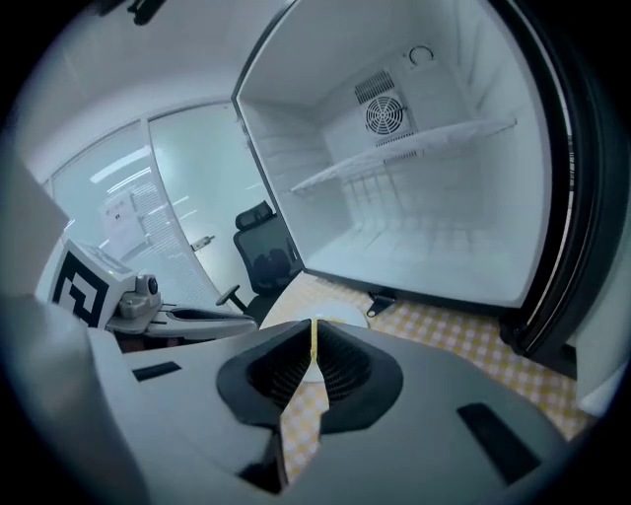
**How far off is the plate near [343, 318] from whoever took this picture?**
Roughly 24.1 cm from the viewpoint.

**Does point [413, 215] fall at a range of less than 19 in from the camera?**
Yes.

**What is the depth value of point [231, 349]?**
Its depth is about 5.8 cm.

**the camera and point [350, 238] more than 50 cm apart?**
No.

